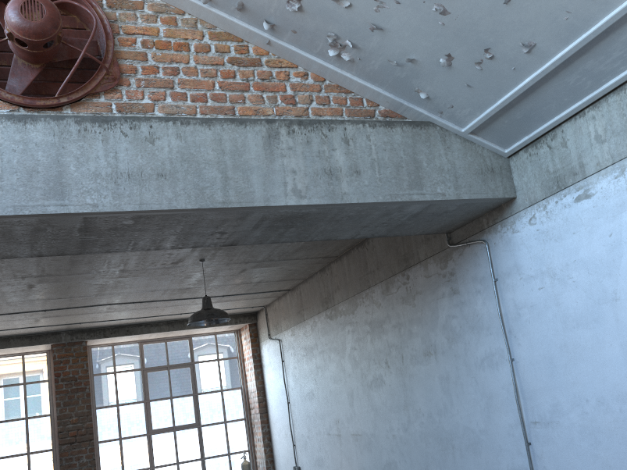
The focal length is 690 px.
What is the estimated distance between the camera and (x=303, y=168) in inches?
200

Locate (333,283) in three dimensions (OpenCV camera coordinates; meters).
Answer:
(0.28, 0.67, 9.50)

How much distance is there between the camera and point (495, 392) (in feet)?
19.9

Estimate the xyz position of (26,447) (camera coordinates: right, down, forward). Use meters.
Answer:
(-4.95, 3.68, 12.13)

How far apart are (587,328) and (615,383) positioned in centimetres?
44

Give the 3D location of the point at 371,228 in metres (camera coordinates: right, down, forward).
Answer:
(0.50, -0.06, 5.98)

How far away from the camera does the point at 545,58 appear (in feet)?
15.0

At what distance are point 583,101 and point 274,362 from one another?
28.1 ft

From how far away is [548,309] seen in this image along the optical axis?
17.5 ft

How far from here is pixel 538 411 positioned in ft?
18.1

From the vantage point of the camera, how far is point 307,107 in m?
5.34

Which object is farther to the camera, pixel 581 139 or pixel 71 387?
pixel 71 387

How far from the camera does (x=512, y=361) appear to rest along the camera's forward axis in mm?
5809

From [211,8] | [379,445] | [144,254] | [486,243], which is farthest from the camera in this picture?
[379,445]

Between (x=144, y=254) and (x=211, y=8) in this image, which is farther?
(x=144, y=254)

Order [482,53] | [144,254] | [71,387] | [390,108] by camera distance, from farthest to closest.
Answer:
[71,387]
[144,254]
[390,108]
[482,53]

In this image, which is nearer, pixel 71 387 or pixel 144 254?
pixel 144 254

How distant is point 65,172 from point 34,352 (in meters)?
9.07

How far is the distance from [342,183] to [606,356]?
2262 millimetres

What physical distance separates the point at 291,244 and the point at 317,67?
320 centimetres

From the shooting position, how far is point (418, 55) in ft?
16.1

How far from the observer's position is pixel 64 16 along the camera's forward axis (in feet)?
16.9

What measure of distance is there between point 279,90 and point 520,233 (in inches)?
89.0
